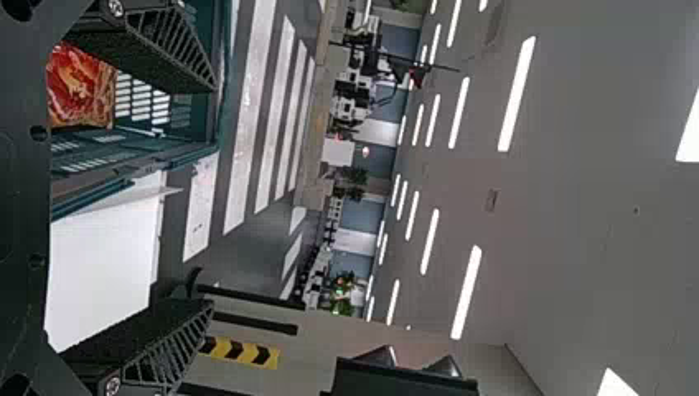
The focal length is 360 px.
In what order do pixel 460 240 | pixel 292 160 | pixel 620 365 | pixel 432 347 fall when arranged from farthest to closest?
1. pixel 292 160
2. pixel 460 240
3. pixel 432 347
4. pixel 620 365

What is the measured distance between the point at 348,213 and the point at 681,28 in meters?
12.03

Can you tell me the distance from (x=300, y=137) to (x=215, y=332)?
4.21 metres

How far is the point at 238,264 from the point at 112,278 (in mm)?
3488

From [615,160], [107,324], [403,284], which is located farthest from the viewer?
[403,284]

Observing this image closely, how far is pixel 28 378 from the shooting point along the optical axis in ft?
0.45

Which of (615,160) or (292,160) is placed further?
(292,160)

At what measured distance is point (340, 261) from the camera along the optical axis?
13.90 meters

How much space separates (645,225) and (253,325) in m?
2.42

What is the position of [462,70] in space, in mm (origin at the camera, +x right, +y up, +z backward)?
(2108, 2363, -6667)

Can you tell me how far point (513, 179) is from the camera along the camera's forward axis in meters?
3.73

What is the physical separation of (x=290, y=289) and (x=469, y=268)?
5.32 metres

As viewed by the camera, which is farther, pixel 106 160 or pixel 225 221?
pixel 225 221

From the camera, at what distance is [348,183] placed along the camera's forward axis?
13744 mm

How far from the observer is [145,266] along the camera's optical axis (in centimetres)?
64.9

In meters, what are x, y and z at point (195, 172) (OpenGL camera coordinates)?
(-1.060, 0.164, -2.451)

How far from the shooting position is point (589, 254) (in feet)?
7.70

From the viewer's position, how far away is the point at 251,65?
3.12 m

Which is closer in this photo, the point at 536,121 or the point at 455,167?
the point at 536,121

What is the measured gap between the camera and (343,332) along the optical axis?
9.661ft

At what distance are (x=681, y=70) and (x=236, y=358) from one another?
3.12m

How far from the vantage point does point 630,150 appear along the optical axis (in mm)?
2168

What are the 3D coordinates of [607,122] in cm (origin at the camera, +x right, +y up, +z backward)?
(176.4, 50.3, -242.4)
